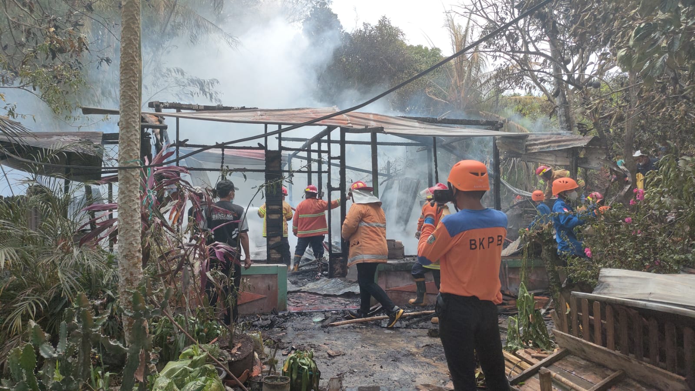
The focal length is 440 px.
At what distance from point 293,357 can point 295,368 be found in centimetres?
9

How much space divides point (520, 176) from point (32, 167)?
16070 millimetres

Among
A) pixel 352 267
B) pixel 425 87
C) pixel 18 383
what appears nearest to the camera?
pixel 18 383

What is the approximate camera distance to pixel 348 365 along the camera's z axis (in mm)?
4797

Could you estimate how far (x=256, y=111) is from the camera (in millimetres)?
8516

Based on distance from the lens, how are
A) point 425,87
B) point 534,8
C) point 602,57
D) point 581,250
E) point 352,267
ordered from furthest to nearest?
point 425,87 > point 352,267 > point 602,57 > point 581,250 > point 534,8

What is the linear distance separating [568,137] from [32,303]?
27.4 ft

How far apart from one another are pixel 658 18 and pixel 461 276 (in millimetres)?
2328

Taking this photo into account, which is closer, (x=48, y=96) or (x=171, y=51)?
(x=48, y=96)

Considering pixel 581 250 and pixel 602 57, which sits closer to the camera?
pixel 581 250

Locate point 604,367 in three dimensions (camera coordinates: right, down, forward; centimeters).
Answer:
(198, 132, 341)

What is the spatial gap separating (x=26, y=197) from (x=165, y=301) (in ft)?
9.74

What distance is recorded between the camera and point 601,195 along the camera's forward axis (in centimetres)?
783

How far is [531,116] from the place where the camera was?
20.3 metres

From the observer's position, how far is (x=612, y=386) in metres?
3.13

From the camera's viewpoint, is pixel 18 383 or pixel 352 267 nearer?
pixel 18 383

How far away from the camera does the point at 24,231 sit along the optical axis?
390 cm

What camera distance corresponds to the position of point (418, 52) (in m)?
22.6

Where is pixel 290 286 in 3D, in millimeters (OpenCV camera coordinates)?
(-1095, 1766, 8570)

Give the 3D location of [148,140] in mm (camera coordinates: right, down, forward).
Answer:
(-3027, -837, 6758)

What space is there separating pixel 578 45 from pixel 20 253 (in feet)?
27.1

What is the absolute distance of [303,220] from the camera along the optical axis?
9.89 m

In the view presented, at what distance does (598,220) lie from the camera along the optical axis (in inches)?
189
